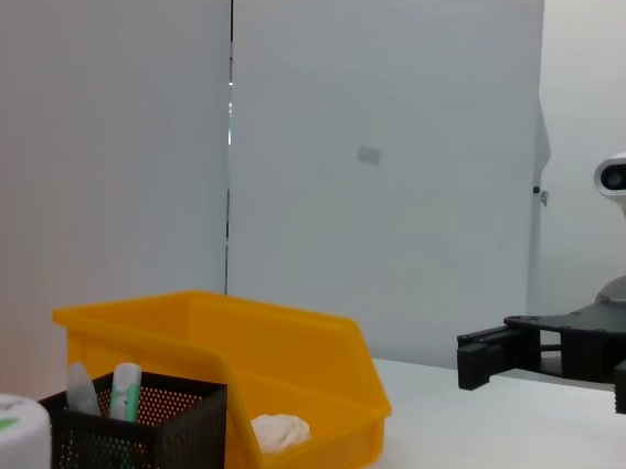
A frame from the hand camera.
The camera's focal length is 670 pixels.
How far does the camera sit from the surface at column 199, row 190?
A. 34.7 in
B. 24.6 in

A

Report the depth value at the surface at column 569, row 192.
A. 60.7 in
B. 87.2 in

B

What depth would a depth sensor at the camera report for the surface at column 476, row 457?
A. 22.0 in
B. 40.0 in

A

Estimate depth: the surface at column 231, row 237.
A. 37.7 in
B. 18.7 in

A

Say which is more distant from the camera: the surface at column 491, row 158 or the surface at column 389, row 443.
A. the surface at column 491, row 158
B. the surface at column 389, row 443

A

From the camera's point of view, is the surface at column 354, row 161 more than 60 in away?
A. No
B. Yes

A

